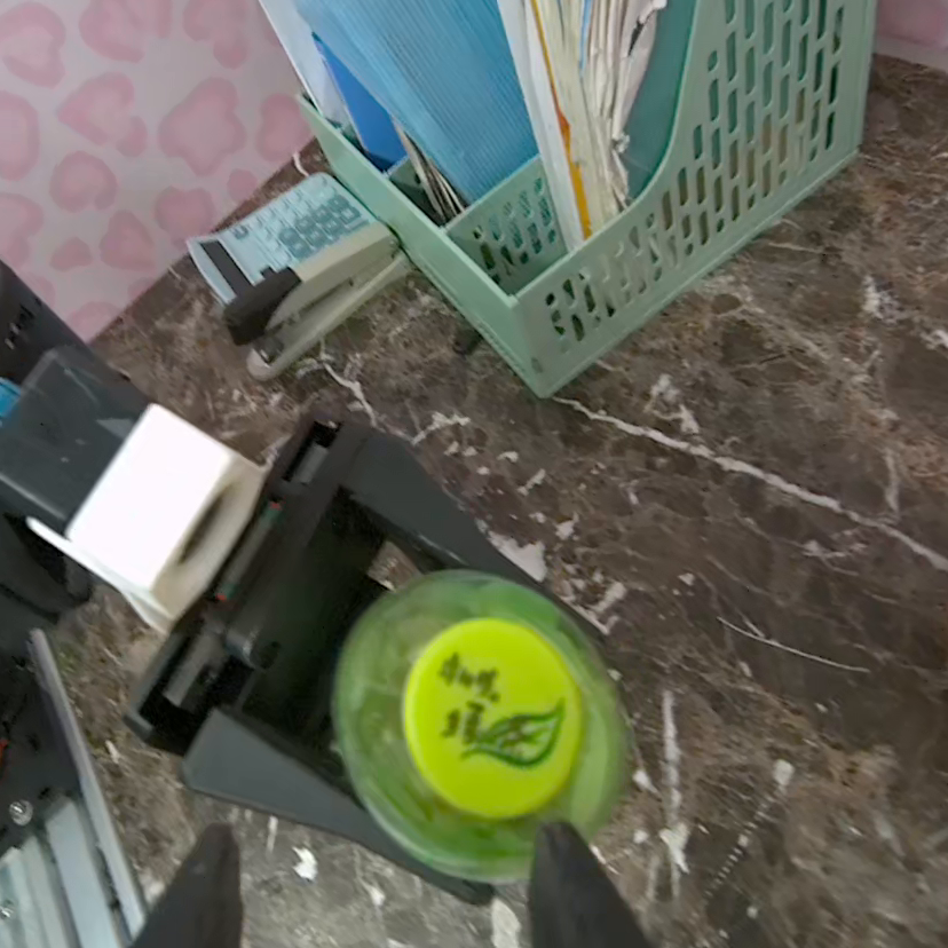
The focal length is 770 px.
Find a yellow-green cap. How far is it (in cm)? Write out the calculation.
Pixel: (490, 693)
Edge pixels: (403, 719), (583, 719)
Apparent span = 583 - 403 = 180 px
Physical span ≈ 2.9 cm
Distance = focal length × physical span / apparent span = 770 × 2.9 / 180 = 12.4 cm
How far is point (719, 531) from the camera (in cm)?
42.0
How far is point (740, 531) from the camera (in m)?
0.415
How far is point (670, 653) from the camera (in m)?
0.398
